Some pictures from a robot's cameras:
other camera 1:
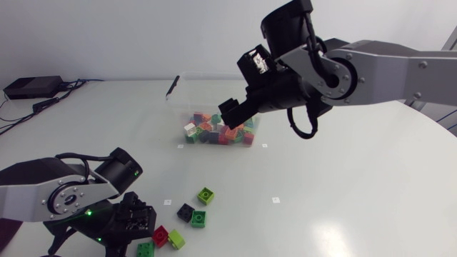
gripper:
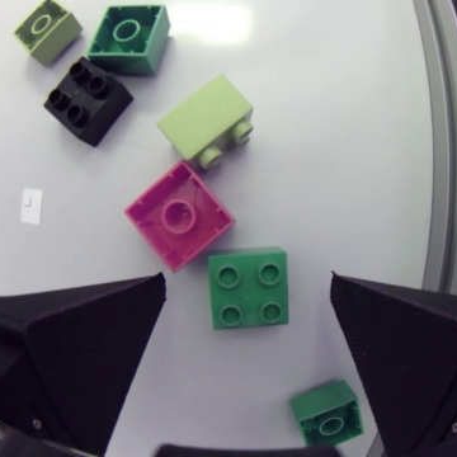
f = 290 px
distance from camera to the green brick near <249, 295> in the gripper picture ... 11.1 centimeters.
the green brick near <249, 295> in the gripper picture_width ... 3.1 centimeters.
